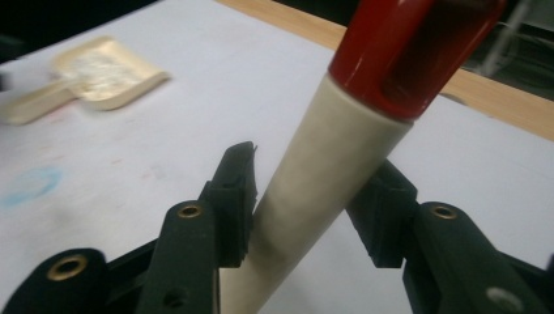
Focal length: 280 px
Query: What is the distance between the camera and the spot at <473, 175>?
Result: 25.8cm
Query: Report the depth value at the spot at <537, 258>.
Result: 21.0cm
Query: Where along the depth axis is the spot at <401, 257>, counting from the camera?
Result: 7.9cm
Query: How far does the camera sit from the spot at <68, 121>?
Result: 34.9cm
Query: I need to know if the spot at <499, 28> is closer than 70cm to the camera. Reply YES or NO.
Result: NO
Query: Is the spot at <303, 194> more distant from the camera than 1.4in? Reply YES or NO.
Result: YES
